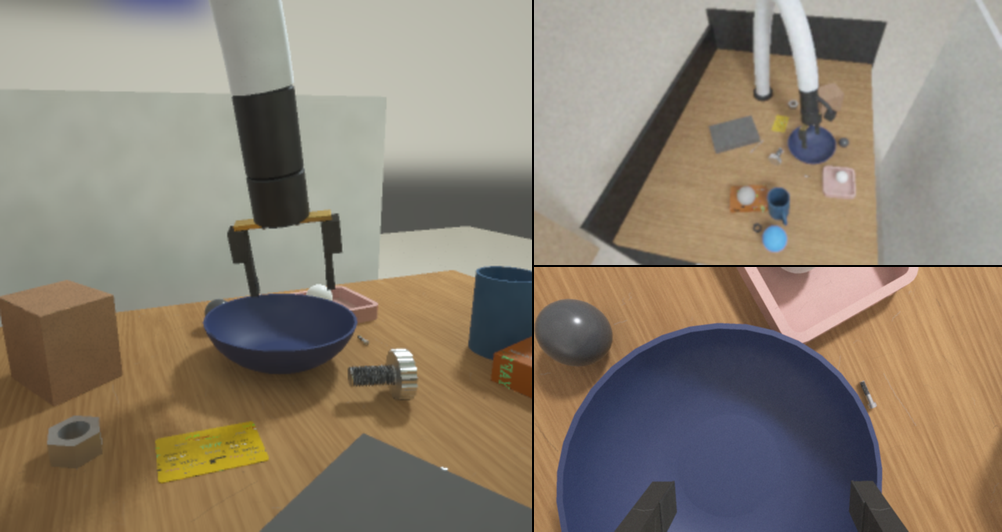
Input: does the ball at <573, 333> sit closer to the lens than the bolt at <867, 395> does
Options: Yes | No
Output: Yes
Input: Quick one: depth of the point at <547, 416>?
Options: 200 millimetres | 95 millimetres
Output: 200 millimetres
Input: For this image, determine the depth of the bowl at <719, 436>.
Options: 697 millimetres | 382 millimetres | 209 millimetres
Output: 209 millimetres
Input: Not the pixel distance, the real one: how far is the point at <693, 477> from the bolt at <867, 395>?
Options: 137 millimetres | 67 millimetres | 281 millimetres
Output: 137 millimetres
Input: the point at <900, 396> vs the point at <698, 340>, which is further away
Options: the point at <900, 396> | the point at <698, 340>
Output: the point at <900, 396>
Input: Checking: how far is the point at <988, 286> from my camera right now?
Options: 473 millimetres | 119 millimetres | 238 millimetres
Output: 238 millimetres
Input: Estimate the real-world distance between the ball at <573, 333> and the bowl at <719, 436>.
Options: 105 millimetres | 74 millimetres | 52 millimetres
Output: 105 millimetres
